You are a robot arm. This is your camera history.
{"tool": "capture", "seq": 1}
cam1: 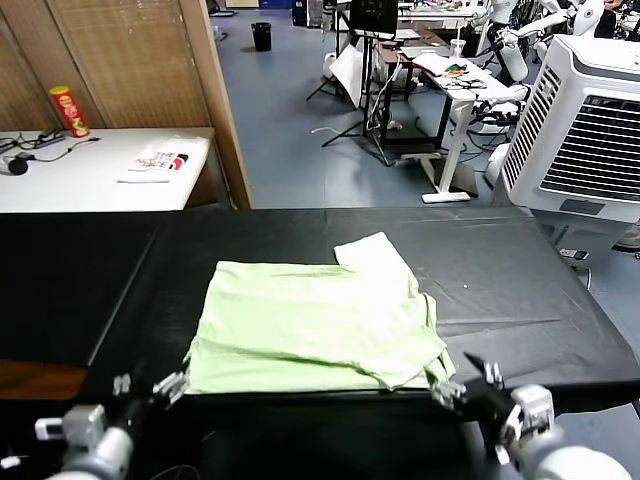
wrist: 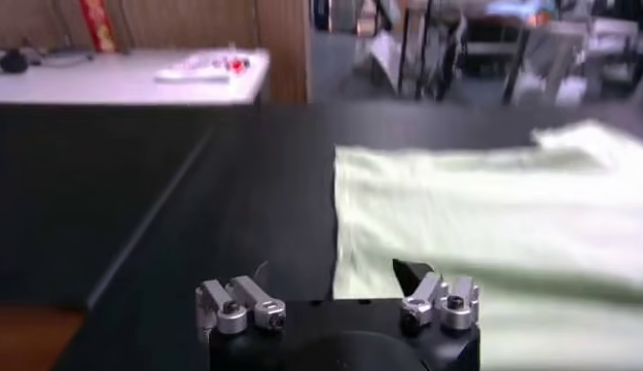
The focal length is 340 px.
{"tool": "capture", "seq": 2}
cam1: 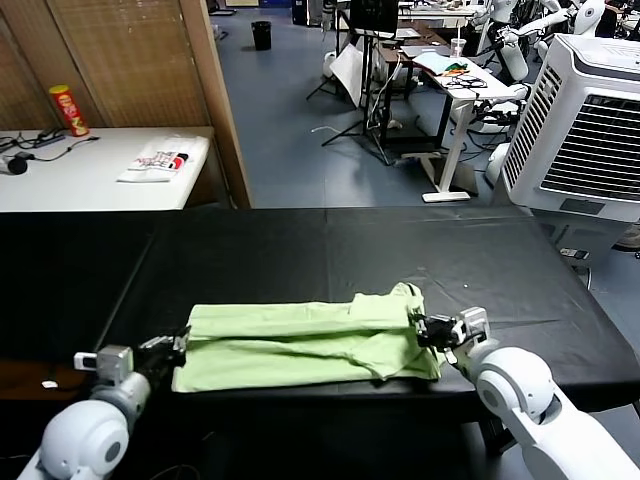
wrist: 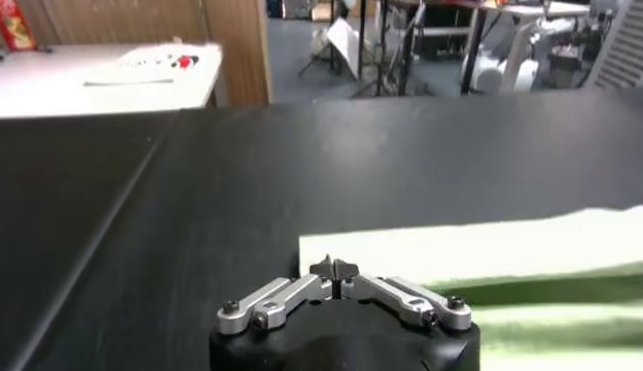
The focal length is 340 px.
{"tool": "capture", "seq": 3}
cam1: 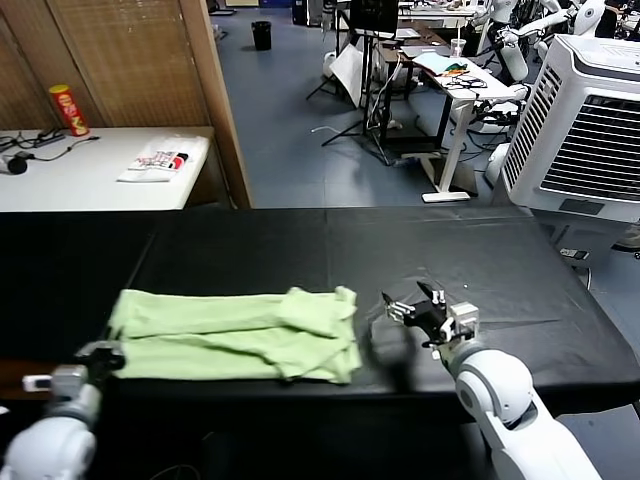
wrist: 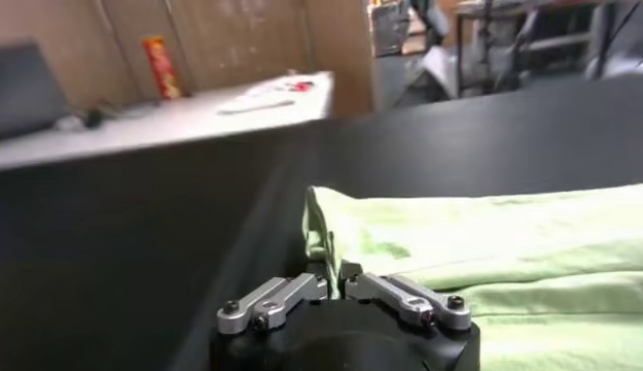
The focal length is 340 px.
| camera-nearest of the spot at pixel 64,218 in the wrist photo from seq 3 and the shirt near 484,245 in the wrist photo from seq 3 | The shirt near 484,245 in the wrist photo from seq 3 |
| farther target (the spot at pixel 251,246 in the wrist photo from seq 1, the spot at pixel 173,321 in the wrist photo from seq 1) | The spot at pixel 251,246 in the wrist photo from seq 1 |
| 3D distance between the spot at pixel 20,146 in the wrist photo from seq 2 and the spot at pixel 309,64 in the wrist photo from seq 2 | 315.1 centimeters |
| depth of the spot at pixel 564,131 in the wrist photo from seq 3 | 41.3 centimeters |
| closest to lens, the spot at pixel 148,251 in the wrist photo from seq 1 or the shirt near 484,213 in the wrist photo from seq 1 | The spot at pixel 148,251 in the wrist photo from seq 1 |
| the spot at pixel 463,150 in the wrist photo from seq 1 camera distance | 53.9 centimeters |
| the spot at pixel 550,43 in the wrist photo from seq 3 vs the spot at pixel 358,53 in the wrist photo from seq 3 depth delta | 232.8 centimeters |
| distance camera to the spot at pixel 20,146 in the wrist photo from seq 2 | 49.2 centimeters |
